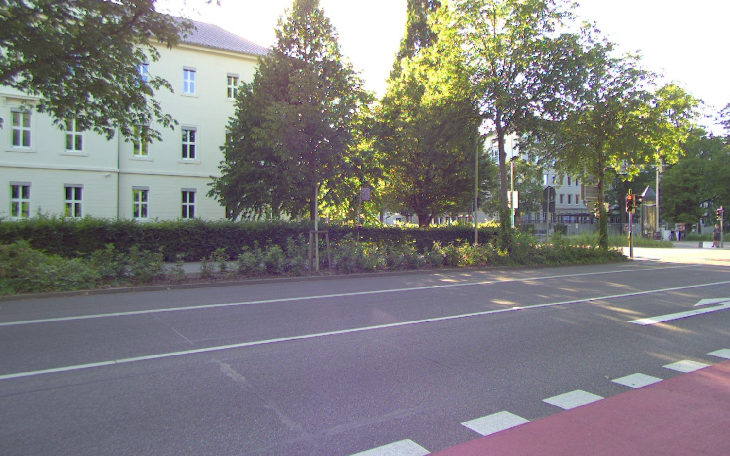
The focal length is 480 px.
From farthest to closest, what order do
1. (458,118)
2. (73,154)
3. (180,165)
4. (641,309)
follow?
1. (180,165)
2. (73,154)
3. (458,118)
4. (641,309)

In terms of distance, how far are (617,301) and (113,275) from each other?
1122 centimetres

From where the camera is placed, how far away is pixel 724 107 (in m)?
55.2

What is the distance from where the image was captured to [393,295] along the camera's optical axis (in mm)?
9728

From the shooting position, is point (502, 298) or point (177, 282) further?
point (177, 282)

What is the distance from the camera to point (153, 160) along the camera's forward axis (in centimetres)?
3085

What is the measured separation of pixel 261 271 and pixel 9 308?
20.9 ft

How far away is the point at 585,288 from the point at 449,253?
6.90 meters

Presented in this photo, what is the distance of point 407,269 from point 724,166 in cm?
5398

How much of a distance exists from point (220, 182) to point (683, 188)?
5311cm

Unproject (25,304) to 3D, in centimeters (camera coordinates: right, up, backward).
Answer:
(-627, -136, -862)

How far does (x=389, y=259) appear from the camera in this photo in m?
15.9

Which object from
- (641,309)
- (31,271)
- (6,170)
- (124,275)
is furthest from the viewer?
(6,170)

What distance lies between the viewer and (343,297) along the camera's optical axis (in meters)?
9.47

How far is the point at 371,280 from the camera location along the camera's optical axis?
12632 mm

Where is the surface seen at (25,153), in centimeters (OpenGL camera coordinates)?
(-1962, 412, -2668)

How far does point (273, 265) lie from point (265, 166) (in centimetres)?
898

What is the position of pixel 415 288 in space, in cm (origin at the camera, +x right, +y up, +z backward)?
(112, -132, -1092)

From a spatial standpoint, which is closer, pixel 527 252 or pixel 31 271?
pixel 31 271

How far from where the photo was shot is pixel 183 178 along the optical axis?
3187 cm

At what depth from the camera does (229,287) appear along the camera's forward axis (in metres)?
11.0

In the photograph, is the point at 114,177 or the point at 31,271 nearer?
the point at 31,271

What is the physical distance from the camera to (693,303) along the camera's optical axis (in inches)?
354
